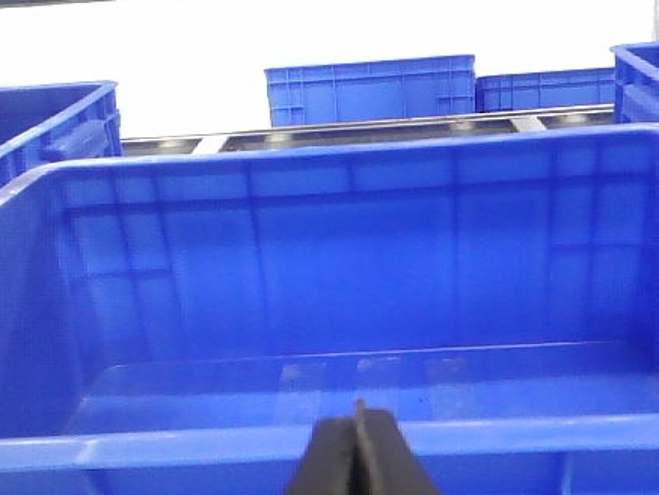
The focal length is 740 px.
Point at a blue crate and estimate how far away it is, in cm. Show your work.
Pixel: (427, 86)
Opposite edges: (269, 98), (473, 83)
Apparent span = sqrt((473 - 269)^2 + (98 - 83)^2) = 205 px
Physical span: about 41.8 cm
Distance from the camera = focal length * physical span / apparent span = 740 * 41.8 / 205 = 150.9 cm
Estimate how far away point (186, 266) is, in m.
0.530
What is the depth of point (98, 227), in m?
0.521
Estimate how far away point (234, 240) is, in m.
0.520
